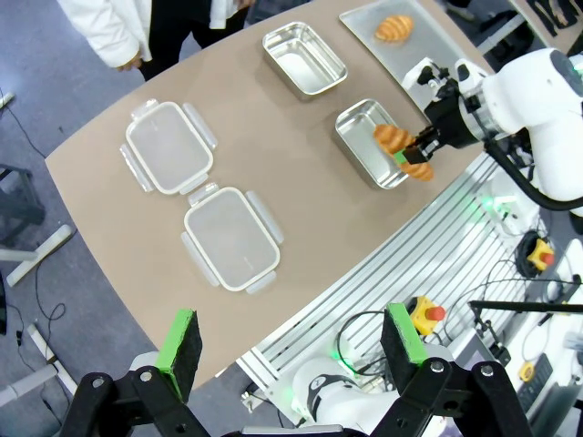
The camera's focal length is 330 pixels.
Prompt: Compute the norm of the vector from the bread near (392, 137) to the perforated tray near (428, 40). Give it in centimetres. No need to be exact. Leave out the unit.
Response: 51

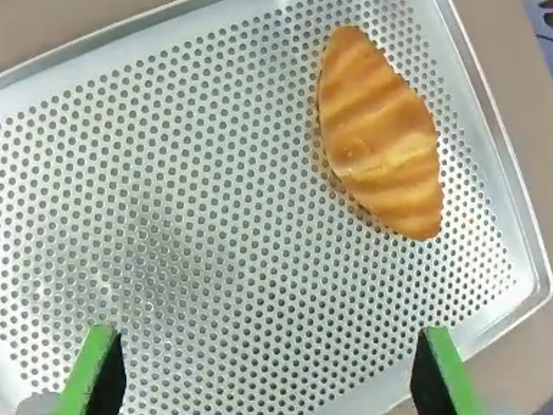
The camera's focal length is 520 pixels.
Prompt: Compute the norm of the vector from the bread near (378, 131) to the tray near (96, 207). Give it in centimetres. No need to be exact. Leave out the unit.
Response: 18

